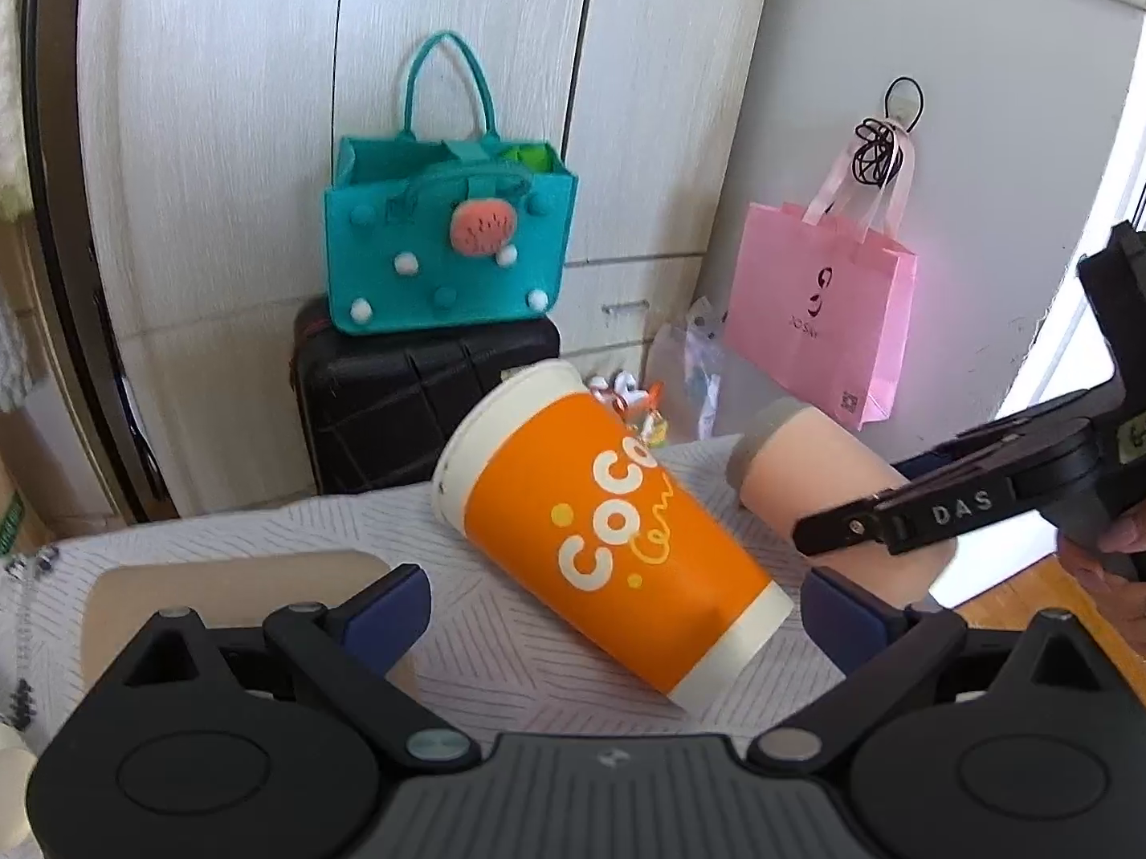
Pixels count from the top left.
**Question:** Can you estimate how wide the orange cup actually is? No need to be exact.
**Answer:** 7 cm

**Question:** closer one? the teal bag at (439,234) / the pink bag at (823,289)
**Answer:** the teal bag

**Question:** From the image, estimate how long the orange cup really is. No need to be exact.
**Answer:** 14 cm

